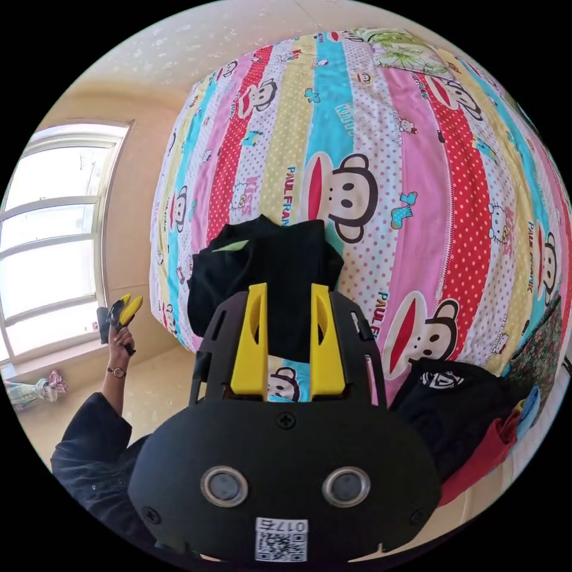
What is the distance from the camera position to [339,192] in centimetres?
28.9

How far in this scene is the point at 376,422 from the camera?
0.04 meters

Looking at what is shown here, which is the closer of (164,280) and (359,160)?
(359,160)

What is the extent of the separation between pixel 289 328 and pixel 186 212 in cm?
56.6

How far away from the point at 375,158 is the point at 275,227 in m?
0.26

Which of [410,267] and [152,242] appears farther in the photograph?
[152,242]

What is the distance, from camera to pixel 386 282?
0.28m

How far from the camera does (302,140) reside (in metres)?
0.29

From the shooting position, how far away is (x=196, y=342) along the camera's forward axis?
0.56 m

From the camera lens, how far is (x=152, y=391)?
984mm

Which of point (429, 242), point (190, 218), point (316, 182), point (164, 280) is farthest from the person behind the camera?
point (164, 280)

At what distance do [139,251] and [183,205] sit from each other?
896 mm

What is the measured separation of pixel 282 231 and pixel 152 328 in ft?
5.45

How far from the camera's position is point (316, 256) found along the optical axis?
30.6 cm

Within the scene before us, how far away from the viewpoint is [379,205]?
0.856 feet

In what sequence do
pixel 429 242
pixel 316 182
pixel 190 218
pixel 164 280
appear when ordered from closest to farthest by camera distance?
pixel 429 242 < pixel 316 182 < pixel 190 218 < pixel 164 280

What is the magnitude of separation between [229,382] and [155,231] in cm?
96.4

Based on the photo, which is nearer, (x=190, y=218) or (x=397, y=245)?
(x=397, y=245)

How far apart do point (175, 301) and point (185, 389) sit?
97.2cm

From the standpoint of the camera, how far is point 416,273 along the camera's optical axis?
0.25m

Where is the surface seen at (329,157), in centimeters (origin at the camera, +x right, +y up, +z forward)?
(9.5, 27.8, 27.6)

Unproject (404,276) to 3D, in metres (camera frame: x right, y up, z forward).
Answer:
(0.223, 0.026, 0.262)

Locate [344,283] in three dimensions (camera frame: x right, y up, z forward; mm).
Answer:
(121, 14, 322)
